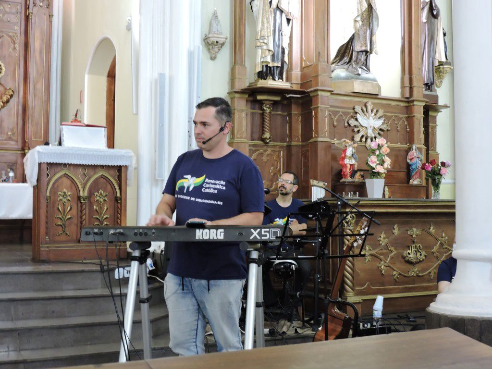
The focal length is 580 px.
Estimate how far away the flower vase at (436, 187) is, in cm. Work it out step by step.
Edge pixels: (436, 175), (436, 199)
Actual span ~ 31.4 cm
Apparent span = 199 - 175 = 24 px
Depth = focal length * actual span / apparent span = 580 * 31.4 / 24 = 758.8 cm
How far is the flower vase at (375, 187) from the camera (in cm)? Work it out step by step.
Edge pixels: (375, 178), (375, 198)
Actual span ~ 23.9 cm
Apparent span = 198 - 178 = 20 px
Depth = focal length * actual span / apparent span = 580 * 23.9 / 20 = 693.1 cm
